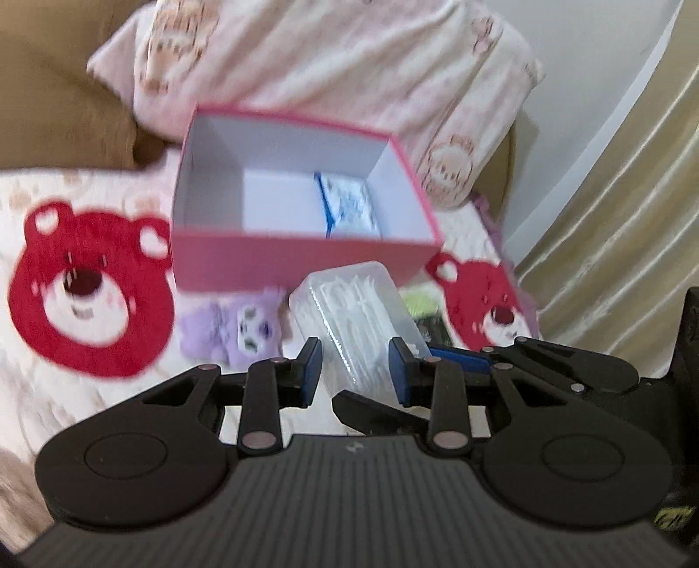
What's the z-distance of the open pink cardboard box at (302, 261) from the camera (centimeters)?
Somewhere near 31.6 centimeters.

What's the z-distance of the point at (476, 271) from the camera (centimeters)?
Somewhere near 51.4 centimeters.

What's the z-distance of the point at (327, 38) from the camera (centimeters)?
Somewhere near 36.1 centimeters.

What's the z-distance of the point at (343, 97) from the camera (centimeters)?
Somewhere near 42.5 centimeters.

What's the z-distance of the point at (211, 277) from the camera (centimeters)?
Somewhere near 29.8 centimeters.

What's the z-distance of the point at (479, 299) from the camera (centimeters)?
Somewhere near 48.0 centimeters.

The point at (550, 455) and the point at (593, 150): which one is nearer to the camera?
I'd say the point at (550, 455).

